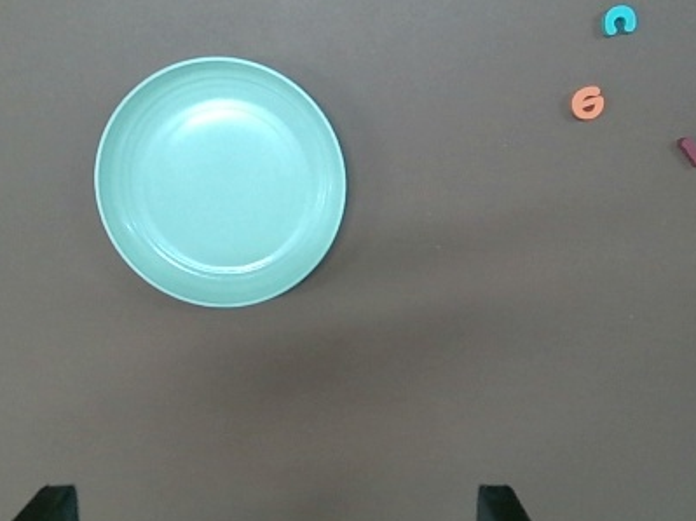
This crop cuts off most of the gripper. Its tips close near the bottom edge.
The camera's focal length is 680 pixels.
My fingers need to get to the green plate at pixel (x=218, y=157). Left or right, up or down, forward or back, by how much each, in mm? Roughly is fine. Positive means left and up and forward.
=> 74, 98, 390
